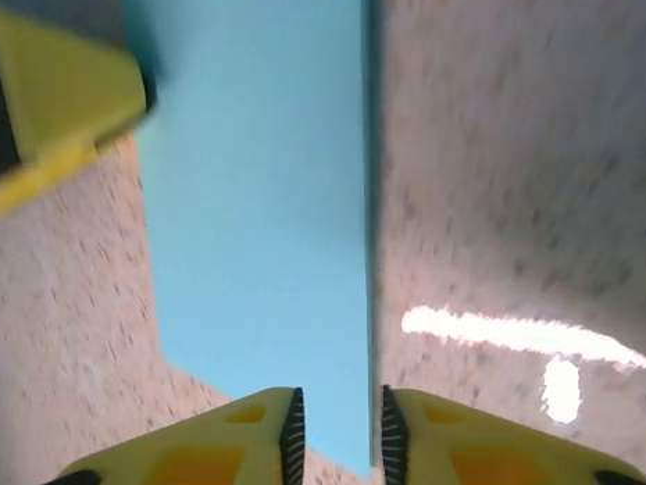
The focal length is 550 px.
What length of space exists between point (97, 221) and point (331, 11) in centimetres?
13.7

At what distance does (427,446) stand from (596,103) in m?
0.064

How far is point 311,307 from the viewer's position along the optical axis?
0.144 m

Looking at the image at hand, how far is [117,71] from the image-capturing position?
0.146 meters

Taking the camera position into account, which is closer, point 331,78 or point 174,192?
point 331,78

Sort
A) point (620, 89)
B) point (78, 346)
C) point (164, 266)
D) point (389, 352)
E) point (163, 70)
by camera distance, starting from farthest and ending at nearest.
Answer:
point (78, 346), point (164, 266), point (163, 70), point (389, 352), point (620, 89)

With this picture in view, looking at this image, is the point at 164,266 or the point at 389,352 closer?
the point at 389,352

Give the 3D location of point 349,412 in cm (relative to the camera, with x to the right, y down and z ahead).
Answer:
(0.7, 4.5, 14.8)

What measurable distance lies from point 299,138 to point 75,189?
0.125m

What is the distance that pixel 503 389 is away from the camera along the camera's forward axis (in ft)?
0.395

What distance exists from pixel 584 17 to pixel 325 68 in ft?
0.173

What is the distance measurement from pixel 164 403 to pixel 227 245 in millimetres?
92

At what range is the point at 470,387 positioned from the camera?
4.95 inches

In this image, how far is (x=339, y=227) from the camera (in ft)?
0.426

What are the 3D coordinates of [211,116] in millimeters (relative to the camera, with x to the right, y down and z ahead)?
(-31, -35, 148)

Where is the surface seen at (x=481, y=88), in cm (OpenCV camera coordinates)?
(3.1, -3.0, 10.3)

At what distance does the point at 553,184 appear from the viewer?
0.100 m

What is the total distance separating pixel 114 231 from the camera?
0.671 feet

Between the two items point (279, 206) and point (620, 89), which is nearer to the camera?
point (620, 89)

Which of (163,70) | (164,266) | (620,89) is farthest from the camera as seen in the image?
(164,266)

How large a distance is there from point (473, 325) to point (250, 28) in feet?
0.286

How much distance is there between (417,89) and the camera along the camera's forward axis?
0.112 m

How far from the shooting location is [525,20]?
0.309ft
